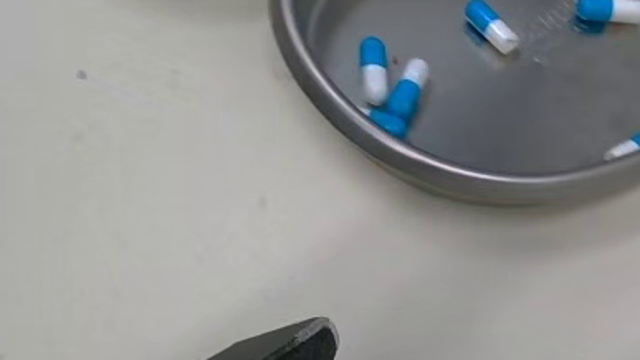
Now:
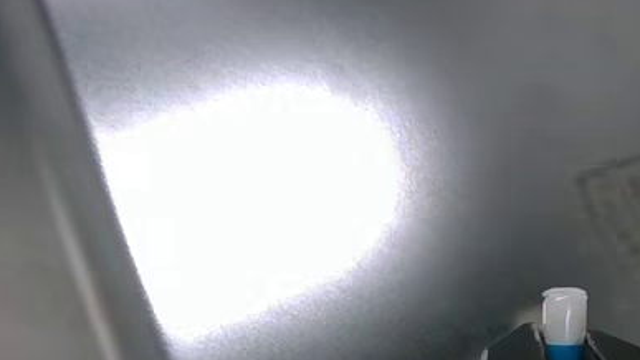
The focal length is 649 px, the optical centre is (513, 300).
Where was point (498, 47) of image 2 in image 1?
out of view
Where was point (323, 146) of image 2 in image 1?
out of view
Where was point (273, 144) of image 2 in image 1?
out of view
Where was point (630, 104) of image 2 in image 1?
out of view
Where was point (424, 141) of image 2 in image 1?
out of view
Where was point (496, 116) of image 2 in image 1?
out of view
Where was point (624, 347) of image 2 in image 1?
on the gripper
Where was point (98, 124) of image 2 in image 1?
out of view
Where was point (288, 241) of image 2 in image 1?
out of view
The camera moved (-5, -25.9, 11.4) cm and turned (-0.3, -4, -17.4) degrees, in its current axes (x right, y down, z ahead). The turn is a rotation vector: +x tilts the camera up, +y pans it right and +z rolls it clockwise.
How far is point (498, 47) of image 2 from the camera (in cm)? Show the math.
In image 1: out of view, so can't triangulate
Depth ≈ 12.2 cm
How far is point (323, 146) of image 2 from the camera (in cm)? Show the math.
In image 1: out of view, so can't triangulate
Depth ≈ 10.9 cm
